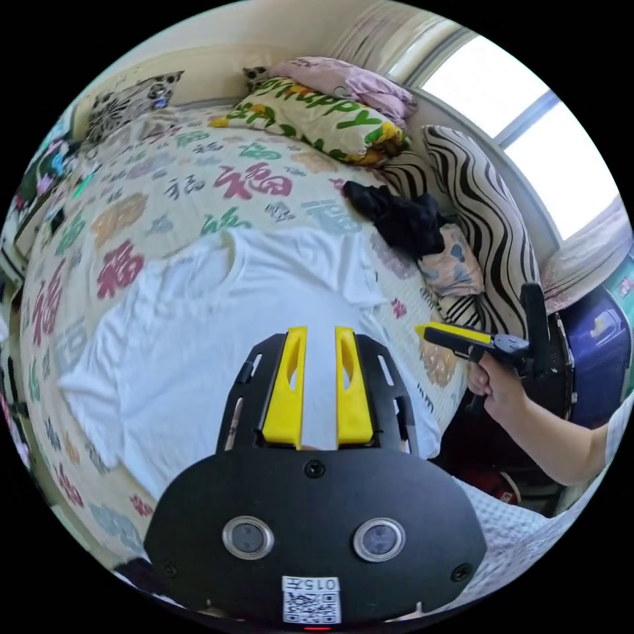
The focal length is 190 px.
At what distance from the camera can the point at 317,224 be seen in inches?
16.22

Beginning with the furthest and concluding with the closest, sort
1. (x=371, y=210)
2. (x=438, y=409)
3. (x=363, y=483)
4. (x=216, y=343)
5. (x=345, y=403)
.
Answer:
1. (x=371, y=210)
2. (x=438, y=409)
3. (x=216, y=343)
4. (x=345, y=403)
5. (x=363, y=483)

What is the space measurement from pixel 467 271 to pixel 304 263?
0.49 meters

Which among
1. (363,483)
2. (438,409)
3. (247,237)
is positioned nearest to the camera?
(363,483)

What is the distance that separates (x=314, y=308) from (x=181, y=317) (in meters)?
0.23

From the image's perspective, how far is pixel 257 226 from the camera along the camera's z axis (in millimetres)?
350

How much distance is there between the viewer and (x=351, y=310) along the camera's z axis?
1.208 ft

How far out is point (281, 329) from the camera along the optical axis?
30.5cm

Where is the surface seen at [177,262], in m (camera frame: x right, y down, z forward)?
(-0.255, -0.111, 0.262)

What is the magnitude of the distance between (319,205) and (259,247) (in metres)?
0.23

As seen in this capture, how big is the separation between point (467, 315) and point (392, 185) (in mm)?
679

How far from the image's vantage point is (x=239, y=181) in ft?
1.25

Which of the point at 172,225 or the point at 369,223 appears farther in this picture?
the point at 369,223

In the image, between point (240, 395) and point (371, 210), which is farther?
point (371, 210)

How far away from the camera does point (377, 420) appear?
6.5cm

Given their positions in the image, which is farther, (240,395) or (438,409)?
(438,409)

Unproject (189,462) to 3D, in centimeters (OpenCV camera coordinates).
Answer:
(-19.9, 20.9, 19.0)

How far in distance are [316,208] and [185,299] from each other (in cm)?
38.0

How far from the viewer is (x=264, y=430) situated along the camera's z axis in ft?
0.20

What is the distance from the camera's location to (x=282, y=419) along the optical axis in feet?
0.22

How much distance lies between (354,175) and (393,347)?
2.241 ft

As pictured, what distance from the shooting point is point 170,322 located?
0.24 meters

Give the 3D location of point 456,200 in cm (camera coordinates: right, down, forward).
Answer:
(50.5, -45.8, 47.8)
